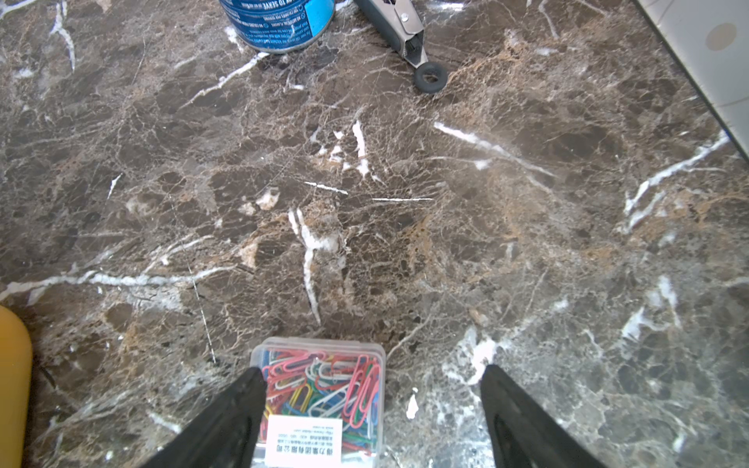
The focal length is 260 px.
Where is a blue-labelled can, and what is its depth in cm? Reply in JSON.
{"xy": [279, 26], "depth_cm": 18.2}
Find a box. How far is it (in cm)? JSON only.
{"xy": [323, 376], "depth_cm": 13.2}
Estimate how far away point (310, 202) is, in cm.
17.4
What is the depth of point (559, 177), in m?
0.172
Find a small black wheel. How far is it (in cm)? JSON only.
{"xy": [430, 75], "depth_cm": 18.7}
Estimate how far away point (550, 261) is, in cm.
16.1
